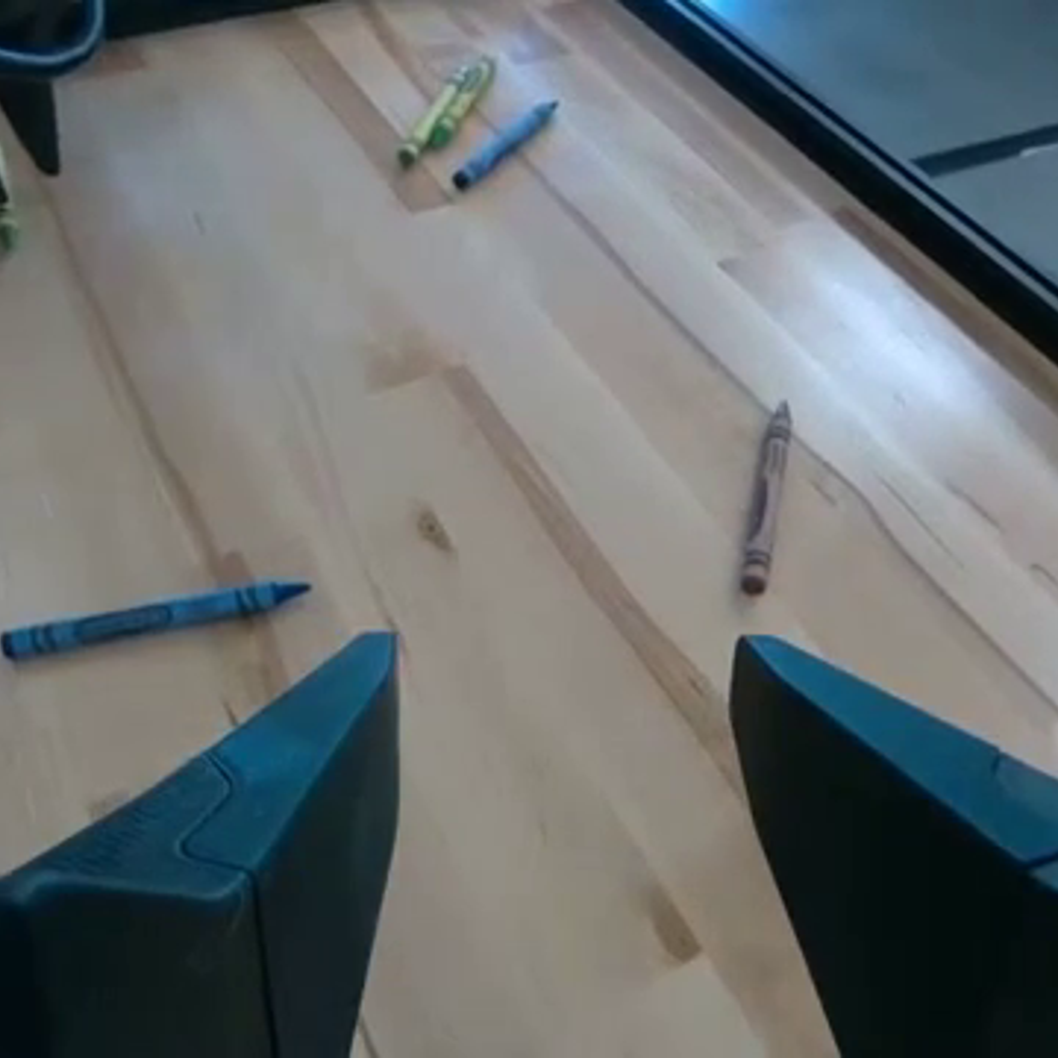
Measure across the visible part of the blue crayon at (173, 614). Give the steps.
Actual size: about 9.2 cm
Opposite edges: (0, 648), (309, 588)
Size in the image = sqrt((309 - 0)^2 + (648 - 588)^2) = 315 px
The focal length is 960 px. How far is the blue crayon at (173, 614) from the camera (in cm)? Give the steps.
Depth = focal length * actual size / size in the image = 960 * 9.2 / 315 = 28.0 cm
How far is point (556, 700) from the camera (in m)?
0.292
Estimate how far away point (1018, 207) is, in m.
1.976
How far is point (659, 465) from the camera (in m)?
0.353
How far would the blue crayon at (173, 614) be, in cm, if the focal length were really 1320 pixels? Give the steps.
Depth = focal length * actual size / size in the image = 1320 * 9.2 / 315 = 38.6 cm
